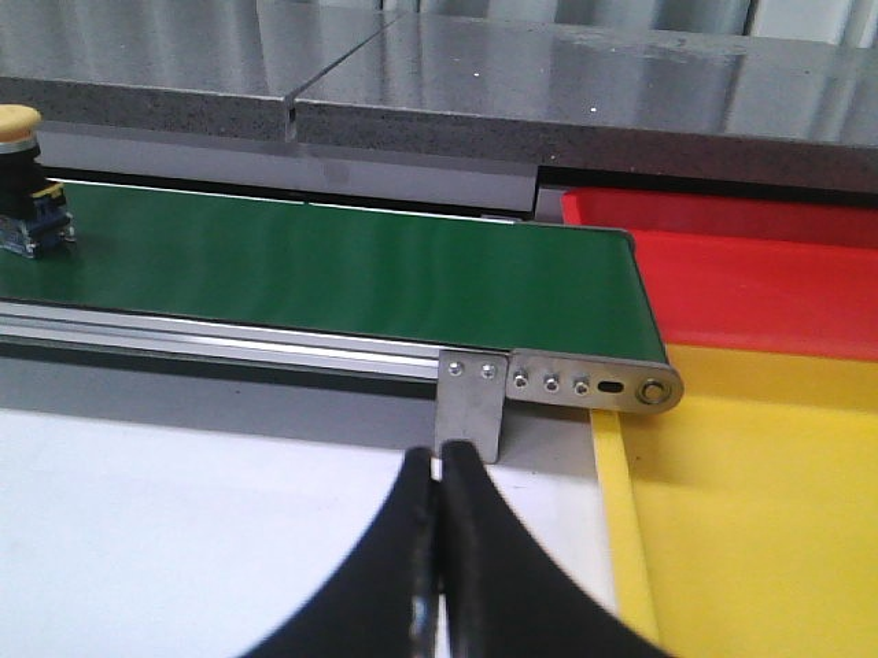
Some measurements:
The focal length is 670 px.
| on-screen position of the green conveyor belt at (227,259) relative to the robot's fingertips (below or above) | above |
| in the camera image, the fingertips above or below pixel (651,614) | above |
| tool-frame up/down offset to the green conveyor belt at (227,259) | down 3.5cm |
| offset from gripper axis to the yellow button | left 21.1cm, then up 4.2cm |
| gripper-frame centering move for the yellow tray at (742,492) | right 14.9cm, then down 13.2cm |
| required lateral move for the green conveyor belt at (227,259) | left |
